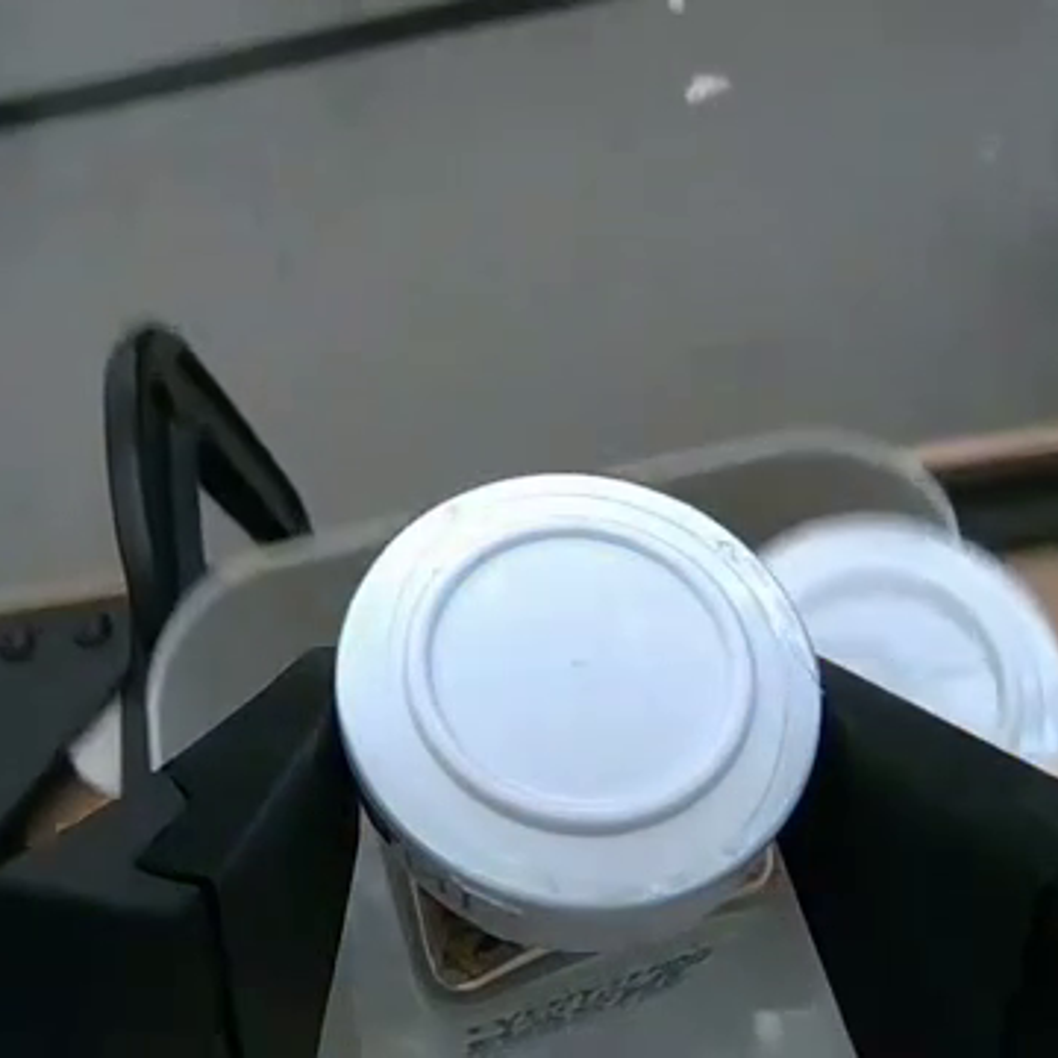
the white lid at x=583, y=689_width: 4.4 centimetres
